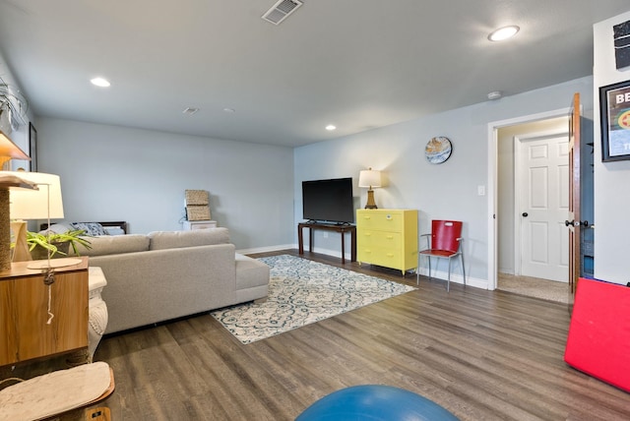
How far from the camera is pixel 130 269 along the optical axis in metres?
2.46

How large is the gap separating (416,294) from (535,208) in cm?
230

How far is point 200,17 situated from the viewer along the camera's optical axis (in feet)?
6.46

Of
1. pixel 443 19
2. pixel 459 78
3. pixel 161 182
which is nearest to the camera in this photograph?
pixel 443 19

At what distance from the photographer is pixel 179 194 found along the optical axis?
5484 millimetres

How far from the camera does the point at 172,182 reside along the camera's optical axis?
5414 mm

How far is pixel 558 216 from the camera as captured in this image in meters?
4.00

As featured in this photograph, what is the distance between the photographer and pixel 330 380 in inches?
73.7

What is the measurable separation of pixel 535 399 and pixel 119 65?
3.94 metres

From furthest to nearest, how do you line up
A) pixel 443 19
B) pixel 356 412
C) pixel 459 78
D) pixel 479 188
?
1. pixel 479 188
2. pixel 459 78
3. pixel 443 19
4. pixel 356 412

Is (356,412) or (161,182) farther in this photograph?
(161,182)

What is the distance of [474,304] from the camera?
10.5 ft

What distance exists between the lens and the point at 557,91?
314cm

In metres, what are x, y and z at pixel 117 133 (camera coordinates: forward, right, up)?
(4.88, -3.28, 1.28)

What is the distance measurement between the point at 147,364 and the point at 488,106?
440 centimetres

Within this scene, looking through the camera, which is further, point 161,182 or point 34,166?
point 161,182

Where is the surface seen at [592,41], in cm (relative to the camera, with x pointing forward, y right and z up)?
(228, 215, 131)

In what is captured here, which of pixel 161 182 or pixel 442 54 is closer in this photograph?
pixel 442 54

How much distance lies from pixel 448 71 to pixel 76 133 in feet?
17.3

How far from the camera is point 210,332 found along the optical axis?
100.0 inches

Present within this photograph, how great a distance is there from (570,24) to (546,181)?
105 inches

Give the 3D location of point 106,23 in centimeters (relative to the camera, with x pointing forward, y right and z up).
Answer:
(202, -143, 129)

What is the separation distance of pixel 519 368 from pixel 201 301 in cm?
263
